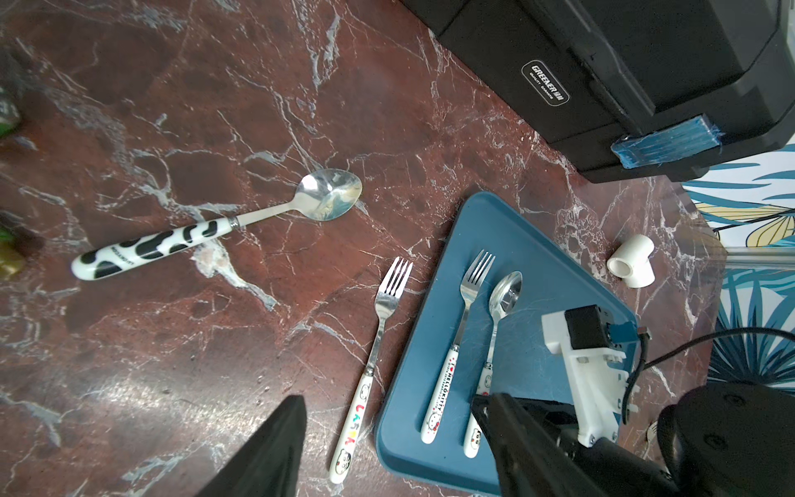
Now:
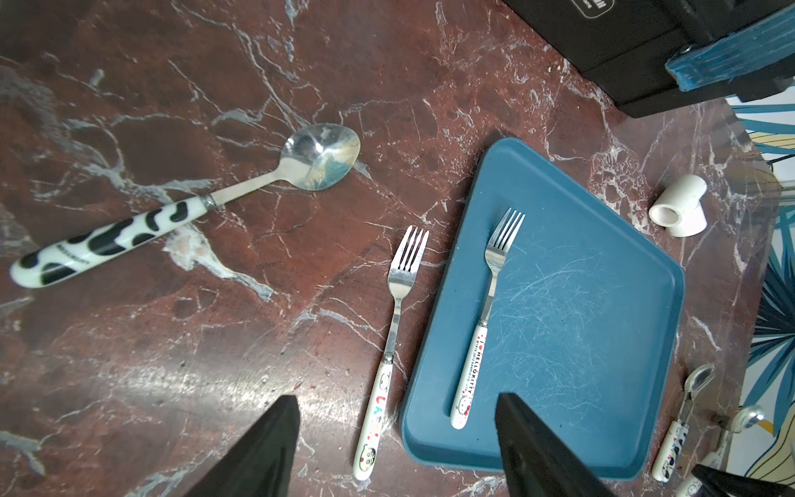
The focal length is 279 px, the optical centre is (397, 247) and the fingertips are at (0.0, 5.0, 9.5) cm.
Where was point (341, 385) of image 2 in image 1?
[325, 392]
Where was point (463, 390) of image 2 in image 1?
[433, 407]
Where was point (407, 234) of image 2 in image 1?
[394, 264]
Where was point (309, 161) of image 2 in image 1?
[319, 197]
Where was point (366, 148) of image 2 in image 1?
[366, 190]
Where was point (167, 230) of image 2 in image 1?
[198, 242]
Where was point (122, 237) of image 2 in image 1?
[162, 245]
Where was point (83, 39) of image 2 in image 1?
[156, 91]
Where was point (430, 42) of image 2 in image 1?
[425, 111]
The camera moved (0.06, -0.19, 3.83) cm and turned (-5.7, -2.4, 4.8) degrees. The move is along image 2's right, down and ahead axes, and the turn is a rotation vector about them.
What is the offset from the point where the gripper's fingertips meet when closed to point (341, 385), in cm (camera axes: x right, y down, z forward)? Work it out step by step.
Match in image 1: (325, 392)
Lens distortion: small
Corrected for the turn = (325, 392) rotated by (5.7, 2.4, -4.8) degrees = (351, 362)
Disparity in y = 362 - 385 = -23 px
Pixels from centre = 362 - 247 = 115 px
Depth = (focal length * move down - pixels from centre * move ahead) / disparity = (279 * (-0.19) - 115 * 3.83) / (-23) = (-53.01 - 440.45) / (-23) = -493.46 / (-23) = 21.5 cm
Right of the camera ≈ -4.3 cm
Down from the camera ≈ 9.9 cm
Offset = (right, down, depth) - fingertips = (-4.3, 9.9, 21.5) - (0.0, 5.0, 9.5) = (-4.3, 4.9, 12.0) cm
If I closed now, would that point be between the fingertips? no
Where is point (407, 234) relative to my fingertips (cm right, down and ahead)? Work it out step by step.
Match in image 1: (394, 264)
Lens distortion: small
Corrected for the turn = (394, 264) rotated by (5.7, 2.4, -4.8) degrees = (406, 236)
Disparity in y = 236 - 234 = 2 px, too small to triangulate
Depth ≈ 21.1 cm
Right of the camera = (x - centre x) * depth / focal length = (407 - 397) * 21.1 / 279 = 0.8 cm
Down from the camera = (y - centre y) * depth / focal length = (234 - 247) * 21.1 / 279 = -1.0 cm
Offset = (right, down, depth) - fingertips = (0.8, -1.0, 21.1) - (0.0, 5.0, 9.5) = (0.8, -6.0, 11.6) cm
If I closed now, would that point be between the fingertips? no
